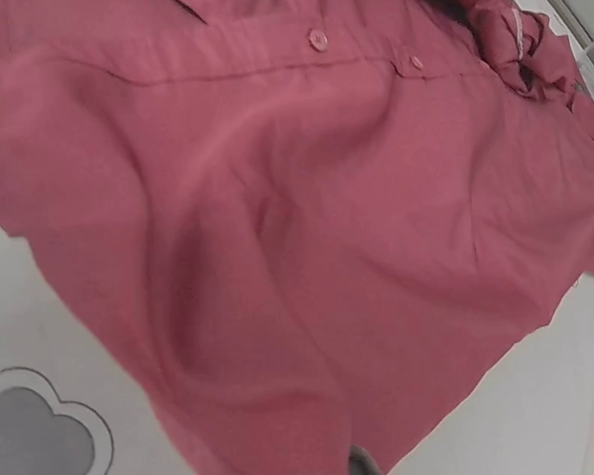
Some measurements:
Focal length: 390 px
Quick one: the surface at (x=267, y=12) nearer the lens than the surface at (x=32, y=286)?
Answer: no
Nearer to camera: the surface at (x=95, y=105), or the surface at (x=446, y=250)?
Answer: the surface at (x=95, y=105)
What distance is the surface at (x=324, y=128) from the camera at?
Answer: approximately 157mm
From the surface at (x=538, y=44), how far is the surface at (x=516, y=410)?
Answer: approximately 319mm
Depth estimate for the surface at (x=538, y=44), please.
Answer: approximately 301mm
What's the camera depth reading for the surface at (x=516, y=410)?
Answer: approximately 179mm
